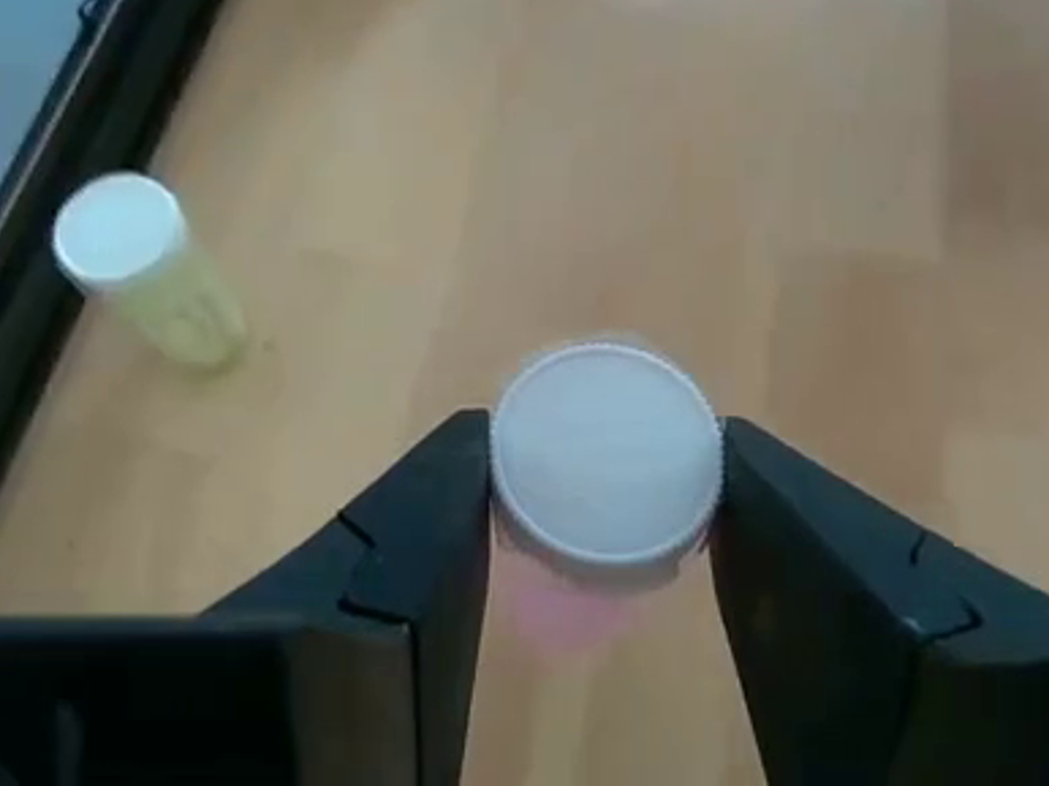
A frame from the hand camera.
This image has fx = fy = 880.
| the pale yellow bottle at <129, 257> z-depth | 7.4 inches |
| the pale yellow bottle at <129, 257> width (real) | 0.9 inches |
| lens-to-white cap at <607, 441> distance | 3.8 inches |
